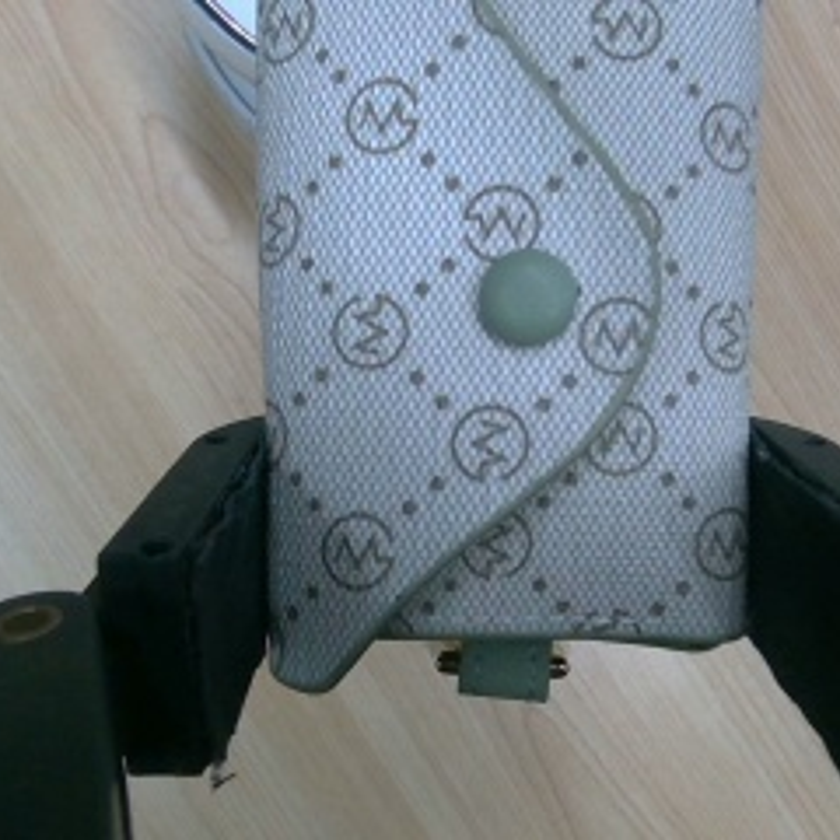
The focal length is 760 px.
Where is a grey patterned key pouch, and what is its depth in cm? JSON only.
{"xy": [509, 138], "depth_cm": 8.1}
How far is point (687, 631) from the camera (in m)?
0.09
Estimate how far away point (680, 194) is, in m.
0.08
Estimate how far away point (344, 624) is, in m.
0.09
